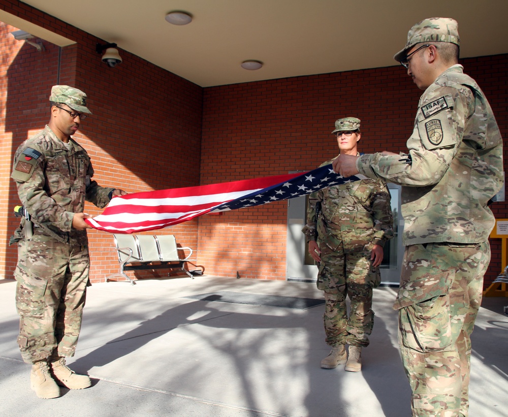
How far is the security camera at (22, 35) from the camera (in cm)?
784.4
